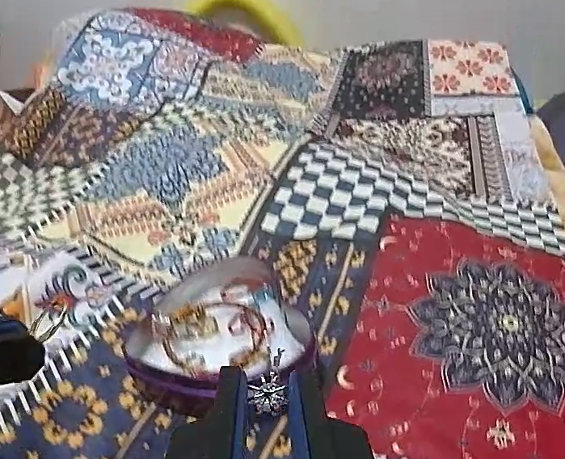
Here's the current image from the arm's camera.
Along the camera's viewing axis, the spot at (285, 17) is 1.397 m out.
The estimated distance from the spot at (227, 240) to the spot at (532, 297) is 0.216 m.
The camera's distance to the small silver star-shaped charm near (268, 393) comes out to 0.230 m.
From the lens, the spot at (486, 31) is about 1.312 m away.
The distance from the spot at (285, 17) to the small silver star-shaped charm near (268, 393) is 1.367 m.
